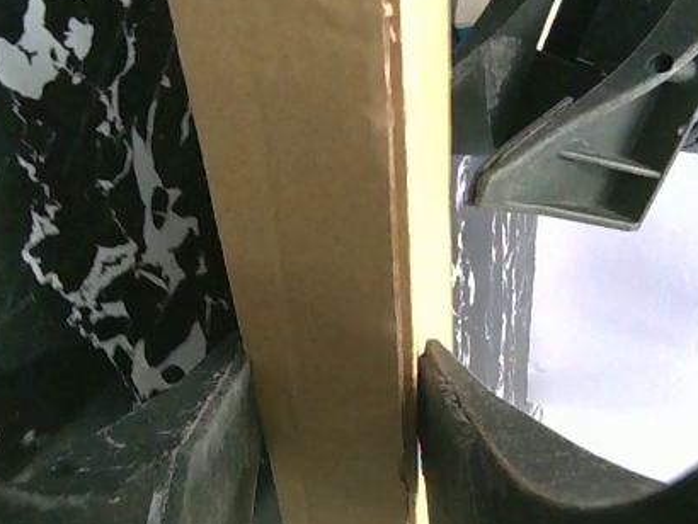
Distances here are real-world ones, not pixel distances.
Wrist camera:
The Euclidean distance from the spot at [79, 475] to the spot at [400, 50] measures 0.065m.
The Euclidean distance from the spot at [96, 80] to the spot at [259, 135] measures 0.056m.
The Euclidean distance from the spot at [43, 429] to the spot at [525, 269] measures 0.495m.
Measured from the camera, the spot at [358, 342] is 0.117m away.
